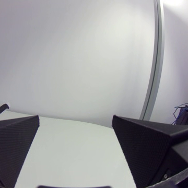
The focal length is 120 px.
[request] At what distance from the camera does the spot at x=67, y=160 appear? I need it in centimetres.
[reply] 41.2 cm
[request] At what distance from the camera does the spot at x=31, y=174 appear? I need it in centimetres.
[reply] 28.4 cm
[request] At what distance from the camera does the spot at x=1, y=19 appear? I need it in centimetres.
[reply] 48.6 cm
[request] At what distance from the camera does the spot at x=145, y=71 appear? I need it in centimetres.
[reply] 88.7 cm
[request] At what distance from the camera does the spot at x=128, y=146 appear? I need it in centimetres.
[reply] 7.9 cm
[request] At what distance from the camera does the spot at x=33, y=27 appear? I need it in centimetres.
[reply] 57.9 cm
